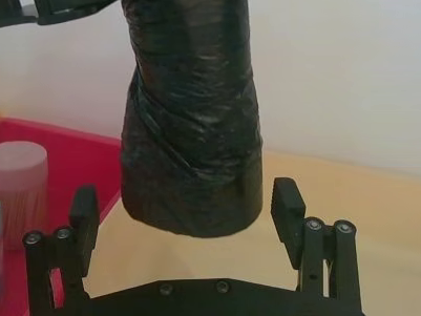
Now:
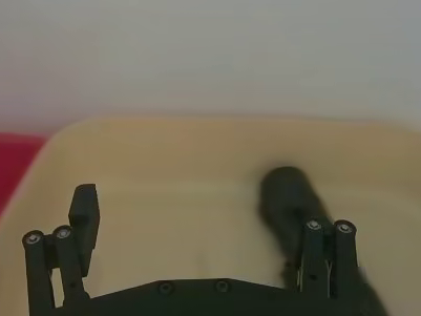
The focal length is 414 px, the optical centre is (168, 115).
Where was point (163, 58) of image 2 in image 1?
[277, 88]
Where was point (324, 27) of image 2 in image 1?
out of view
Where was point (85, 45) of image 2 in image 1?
hidden
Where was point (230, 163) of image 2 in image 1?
[325, 202]
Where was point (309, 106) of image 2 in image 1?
[415, 156]
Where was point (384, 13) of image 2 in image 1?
out of view
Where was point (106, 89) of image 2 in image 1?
hidden
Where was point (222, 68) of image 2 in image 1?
[332, 106]
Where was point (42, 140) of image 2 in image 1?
hidden
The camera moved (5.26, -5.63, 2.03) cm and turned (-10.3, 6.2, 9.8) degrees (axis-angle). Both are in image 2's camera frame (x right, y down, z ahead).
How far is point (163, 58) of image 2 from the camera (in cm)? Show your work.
Same point in image 1: (277, 88)
Lens distortion: small
Without the rotation = (277, 88) rotated by (10.3, -6.2, -9.8) degrees = (220, -2)
Disparity in y = -2 − 58 = -60 px
Pixels from centre = -2 − 115 = -117 px
Depth = (focal length × move down − pixels from centre × move ahead) / disparity = (414 × (-5.63) − (-117) × 2.03) / (-60) = (-2330.82 − (-237.51)) / (-60) = -2093.31 / (-60) = 34.9 cm
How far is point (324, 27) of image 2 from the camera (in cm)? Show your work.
Same point in image 1: out of view, so can't triangulate
Estimated depth ≈ 31.6 cm
